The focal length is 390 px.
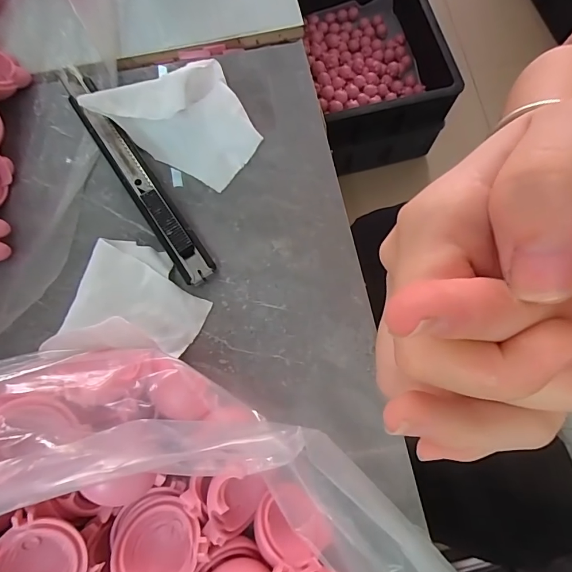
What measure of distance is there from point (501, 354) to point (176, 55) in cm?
21.8

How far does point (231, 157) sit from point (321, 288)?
0.252 ft

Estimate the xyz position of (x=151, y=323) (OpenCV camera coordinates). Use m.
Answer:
(-0.059, 0.017, 0.173)

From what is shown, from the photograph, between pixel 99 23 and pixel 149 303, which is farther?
pixel 99 23

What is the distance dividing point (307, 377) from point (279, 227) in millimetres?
71

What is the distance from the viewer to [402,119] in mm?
882

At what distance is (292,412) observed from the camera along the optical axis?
0.167 meters

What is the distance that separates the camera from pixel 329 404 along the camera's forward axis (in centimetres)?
16.7

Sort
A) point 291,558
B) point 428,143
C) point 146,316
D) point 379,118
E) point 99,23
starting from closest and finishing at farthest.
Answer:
point 291,558 → point 146,316 → point 99,23 → point 379,118 → point 428,143

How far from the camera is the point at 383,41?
99.1 centimetres

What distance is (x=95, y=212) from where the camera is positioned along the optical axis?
190 millimetres

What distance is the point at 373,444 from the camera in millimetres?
164

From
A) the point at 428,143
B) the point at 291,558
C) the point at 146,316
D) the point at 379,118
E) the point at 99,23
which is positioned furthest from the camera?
the point at 428,143

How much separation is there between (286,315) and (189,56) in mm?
152

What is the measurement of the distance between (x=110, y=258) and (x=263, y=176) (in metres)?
0.081

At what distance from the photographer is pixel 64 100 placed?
20.1 centimetres

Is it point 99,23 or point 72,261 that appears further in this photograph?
point 99,23

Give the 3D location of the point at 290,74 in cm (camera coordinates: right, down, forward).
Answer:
(0.2, -11.2, 20.8)

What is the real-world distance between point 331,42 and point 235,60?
0.921 metres

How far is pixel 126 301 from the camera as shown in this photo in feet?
0.564

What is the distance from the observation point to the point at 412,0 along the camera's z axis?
100.1 centimetres

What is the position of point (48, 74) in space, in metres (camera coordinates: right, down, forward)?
(-0.126, -0.112, 0.208)
